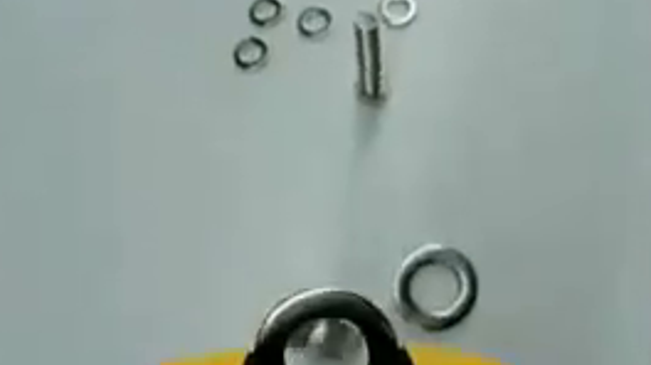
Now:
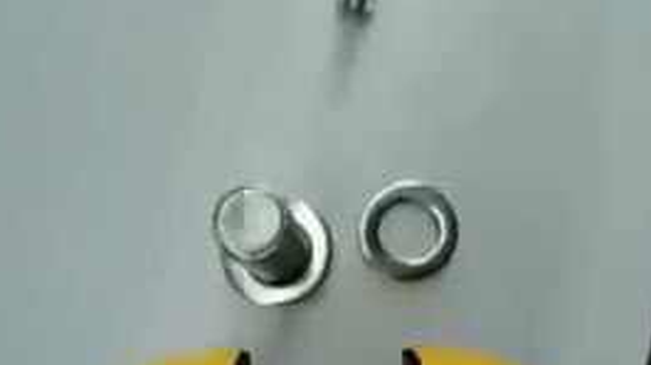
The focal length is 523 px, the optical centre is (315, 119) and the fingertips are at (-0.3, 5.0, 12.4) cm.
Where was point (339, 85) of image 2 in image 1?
[361, 163]
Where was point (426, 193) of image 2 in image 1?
[449, 254]
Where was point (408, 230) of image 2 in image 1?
[434, 287]
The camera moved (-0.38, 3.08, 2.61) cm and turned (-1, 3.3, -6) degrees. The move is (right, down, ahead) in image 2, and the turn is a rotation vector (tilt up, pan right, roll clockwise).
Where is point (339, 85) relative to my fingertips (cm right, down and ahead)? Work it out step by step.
Same point in image 1: (361, 163)
Lens distortion: small
With the camera's turn undone = (361, 163) rotated by (1, -3.3, 6) degrees = (326, 157)
Parallax in y = 157 − 85 = 72 px
Pixels from centre = 157 − 119 = 38 px
Depth = (focal length × move down − pixels from centre × move ahead) / parallax = (523 × 3.08 − 38 × 2.61) / 72 = (1610.84 − 99.18) / 72 = 1511.66 / 72 = 21.0 cm
Right of the camera = (x − centre x) × depth / focal length = (339 − 315) × 21.0 / 523 = 1.0 cm
Down from the camera = (y − centre y) × depth / focal length = (85 − 119) × 21.0 / 523 = -1.4 cm
From the fingertips = (right, down, depth) − fingertips = (1.0, -1.4, 21.0) − (-0.3, 5.0, 12.4) = (1.3, -6.4, 8.6) cm
Would closing now pinch that exact spot? no
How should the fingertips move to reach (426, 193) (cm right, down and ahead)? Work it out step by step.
Same point in image 1: (449, 254)
Lens distortion: too large to triangulate
Depth by eye ≈ 18.9 cm
Right of the camera = (x − centre x) × depth / focal length = (426 − 315) × 18.9 / 523 = 4.0 cm
Down from the camera = (y − centre y) × depth / focal length = (193 − 119) × 18.9 / 523 = 2.7 cm
From the fingertips = (right, down, depth) − fingertips = (4.0, 2.7, 18.9) − (-0.3, 5.0, 12.4) = (4.3, -2.3, 6.5) cm
Would closing now pinch that exact spot? no
